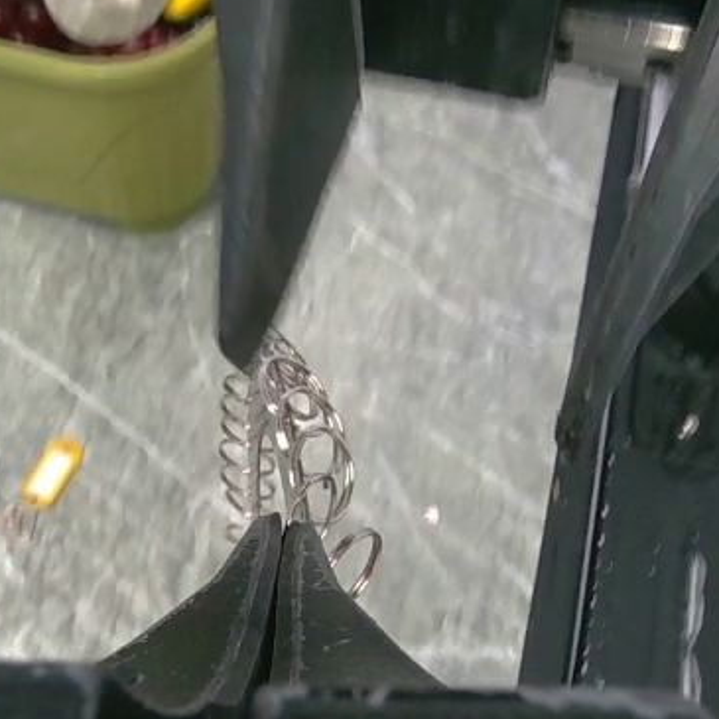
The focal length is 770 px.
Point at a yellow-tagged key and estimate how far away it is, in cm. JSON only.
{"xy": [48, 481], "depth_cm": 48.1}
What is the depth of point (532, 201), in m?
0.604
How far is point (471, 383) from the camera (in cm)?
53.6
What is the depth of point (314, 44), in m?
0.130
